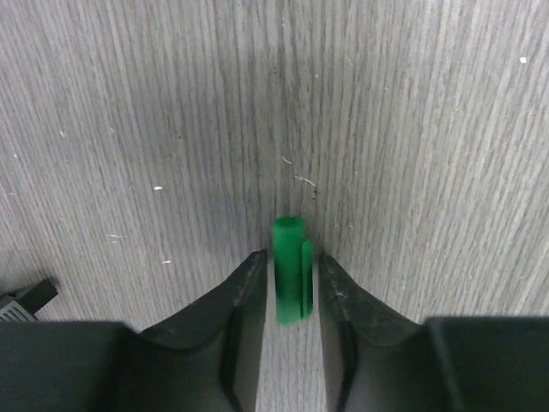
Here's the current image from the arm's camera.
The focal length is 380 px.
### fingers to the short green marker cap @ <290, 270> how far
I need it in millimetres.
Something like 11 millimetres.

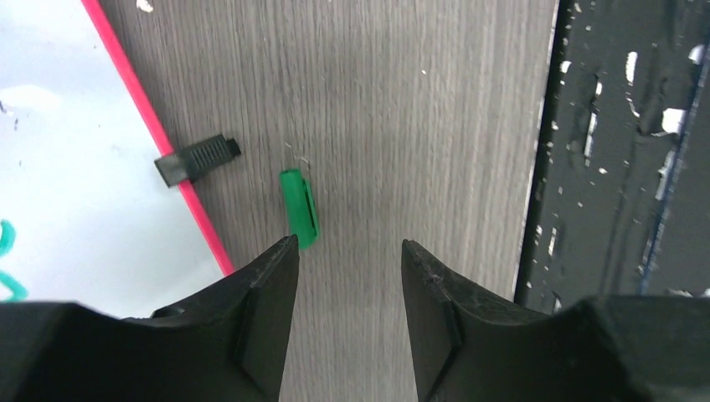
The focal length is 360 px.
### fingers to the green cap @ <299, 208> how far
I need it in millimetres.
Something like 48 millimetres.

